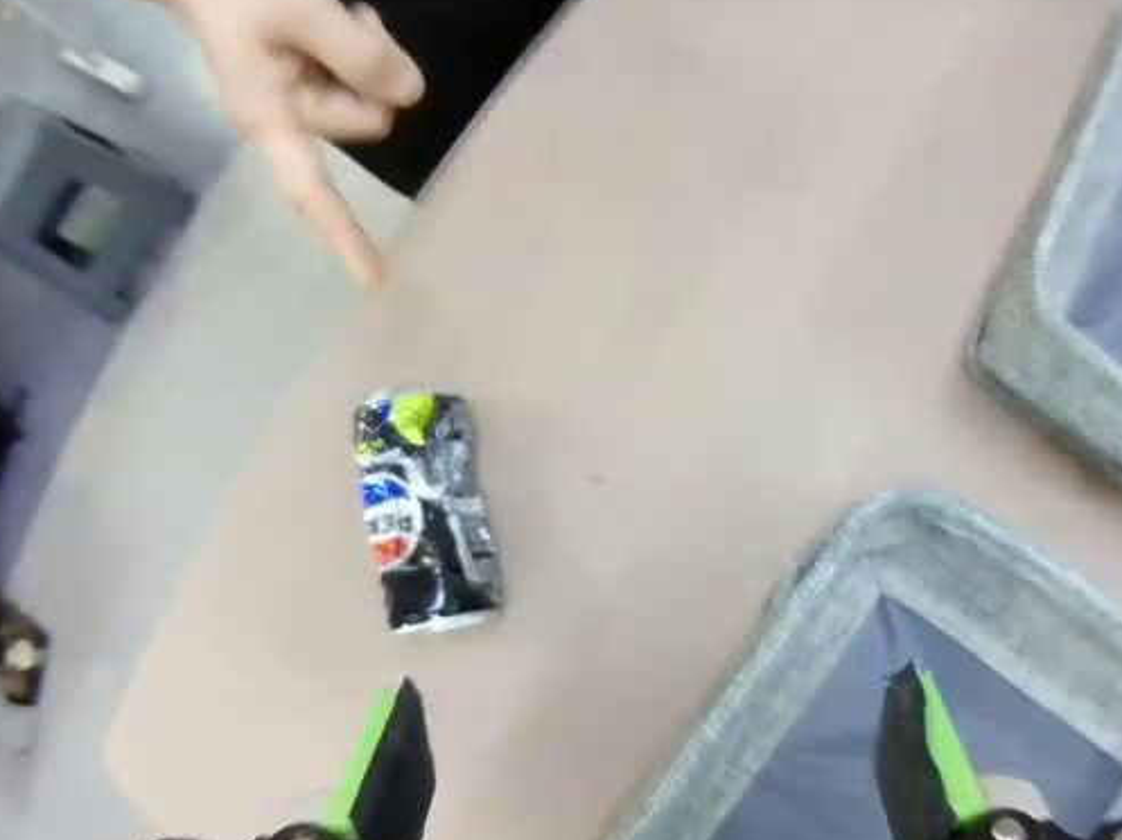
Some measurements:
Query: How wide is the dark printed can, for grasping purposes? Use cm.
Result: 5.9 centimeters.
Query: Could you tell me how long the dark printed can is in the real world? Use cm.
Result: 10.5 centimeters.
